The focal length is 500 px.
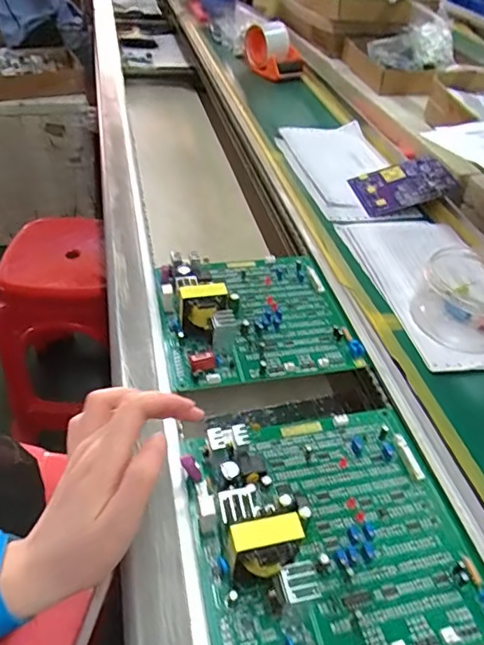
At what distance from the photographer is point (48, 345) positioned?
4.412ft

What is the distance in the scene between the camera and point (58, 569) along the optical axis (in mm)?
273

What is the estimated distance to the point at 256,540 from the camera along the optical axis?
0.977 ft

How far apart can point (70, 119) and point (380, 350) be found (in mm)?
1373

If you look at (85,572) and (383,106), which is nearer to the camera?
(85,572)

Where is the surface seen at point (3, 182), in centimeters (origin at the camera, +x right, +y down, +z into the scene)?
(-77.2, -45.1, 161.9)

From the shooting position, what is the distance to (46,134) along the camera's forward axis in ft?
5.036

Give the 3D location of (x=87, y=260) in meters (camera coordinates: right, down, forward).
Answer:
(-0.323, -0.129, 1.044)

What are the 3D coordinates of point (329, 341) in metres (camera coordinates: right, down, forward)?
(0.086, 0.018, 0.491)

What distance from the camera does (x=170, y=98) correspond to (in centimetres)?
124.8

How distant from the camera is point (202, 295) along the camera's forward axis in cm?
45.4

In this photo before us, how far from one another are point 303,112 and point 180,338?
0.772 metres

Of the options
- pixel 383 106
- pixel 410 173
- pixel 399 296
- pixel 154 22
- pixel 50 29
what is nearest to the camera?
pixel 399 296

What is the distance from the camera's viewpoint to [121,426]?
0.294 metres

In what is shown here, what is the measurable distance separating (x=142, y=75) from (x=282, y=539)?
122.5 centimetres

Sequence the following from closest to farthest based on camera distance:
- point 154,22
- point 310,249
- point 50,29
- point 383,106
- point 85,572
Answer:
point 85,572, point 310,249, point 383,106, point 154,22, point 50,29

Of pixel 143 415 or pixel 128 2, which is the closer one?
pixel 143 415

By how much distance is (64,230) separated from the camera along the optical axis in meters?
1.110

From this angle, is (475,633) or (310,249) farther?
(310,249)

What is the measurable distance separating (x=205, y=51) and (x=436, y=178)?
0.749 m

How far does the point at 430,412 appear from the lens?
40.7cm

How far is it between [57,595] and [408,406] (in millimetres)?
293

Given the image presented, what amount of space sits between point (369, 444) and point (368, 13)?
926mm
